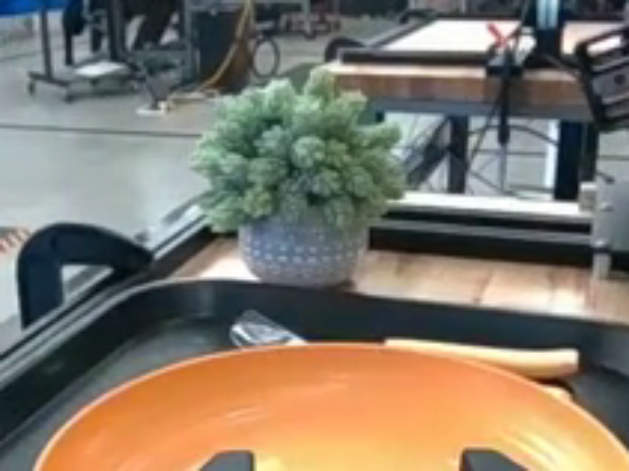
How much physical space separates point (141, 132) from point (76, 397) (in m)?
4.968

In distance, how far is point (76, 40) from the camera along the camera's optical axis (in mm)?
6457

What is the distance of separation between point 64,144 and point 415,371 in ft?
16.202

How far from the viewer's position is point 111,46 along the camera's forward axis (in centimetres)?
620.0

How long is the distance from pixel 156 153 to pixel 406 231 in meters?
4.388

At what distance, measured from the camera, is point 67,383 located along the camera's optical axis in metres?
0.552

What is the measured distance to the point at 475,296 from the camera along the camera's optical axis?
2.281ft

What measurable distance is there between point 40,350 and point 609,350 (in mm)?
332

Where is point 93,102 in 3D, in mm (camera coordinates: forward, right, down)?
(6041, -1371, -811)

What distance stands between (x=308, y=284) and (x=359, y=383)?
0.200 m

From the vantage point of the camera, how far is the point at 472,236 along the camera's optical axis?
0.775 metres

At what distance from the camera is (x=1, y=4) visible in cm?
621.2

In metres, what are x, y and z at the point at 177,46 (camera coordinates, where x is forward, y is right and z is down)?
(6.202, -0.871, -1.179)

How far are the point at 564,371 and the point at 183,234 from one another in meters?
0.351

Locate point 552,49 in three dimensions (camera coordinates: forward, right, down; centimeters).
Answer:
(188.1, 44.8, -34.7)

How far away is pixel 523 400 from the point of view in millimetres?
456

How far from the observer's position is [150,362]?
584 mm

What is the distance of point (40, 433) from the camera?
48.9 centimetres
